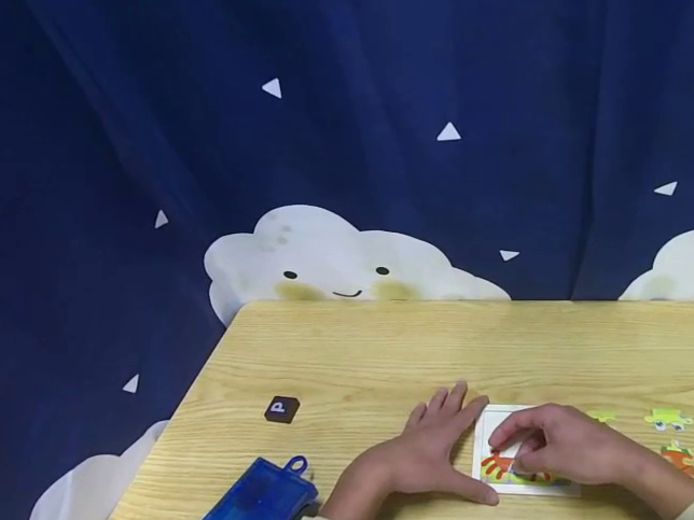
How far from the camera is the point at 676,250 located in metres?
0.574

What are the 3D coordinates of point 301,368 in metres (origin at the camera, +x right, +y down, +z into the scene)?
(-0.055, 0.158, 0.704)

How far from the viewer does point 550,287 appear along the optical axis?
2.146ft

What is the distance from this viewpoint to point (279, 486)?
52.5 cm

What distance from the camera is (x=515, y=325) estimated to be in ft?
2.191

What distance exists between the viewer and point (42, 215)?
1.700ft

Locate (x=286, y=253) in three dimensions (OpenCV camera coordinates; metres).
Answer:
(-0.078, -0.010, 0.730)

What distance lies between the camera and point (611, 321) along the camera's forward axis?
62.8 centimetres

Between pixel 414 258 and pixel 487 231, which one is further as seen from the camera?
pixel 414 258

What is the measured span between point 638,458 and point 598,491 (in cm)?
11.0

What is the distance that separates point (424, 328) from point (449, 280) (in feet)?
0.264

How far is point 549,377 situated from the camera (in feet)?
1.917

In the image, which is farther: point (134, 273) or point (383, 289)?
point (383, 289)

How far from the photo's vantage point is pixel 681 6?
1.220 feet

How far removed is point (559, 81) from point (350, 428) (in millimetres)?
464

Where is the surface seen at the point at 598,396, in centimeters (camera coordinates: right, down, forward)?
(28.4, 17.4, 54.7)

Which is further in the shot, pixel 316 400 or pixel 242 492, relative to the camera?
pixel 316 400

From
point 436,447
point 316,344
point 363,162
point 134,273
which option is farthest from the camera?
point 316,344

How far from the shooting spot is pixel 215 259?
0.759m

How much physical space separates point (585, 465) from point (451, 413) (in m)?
0.183

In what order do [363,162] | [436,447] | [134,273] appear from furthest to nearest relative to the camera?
[134,273] → [363,162] → [436,447]

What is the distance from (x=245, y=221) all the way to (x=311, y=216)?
0.297ft

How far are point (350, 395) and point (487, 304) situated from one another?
0.231 m
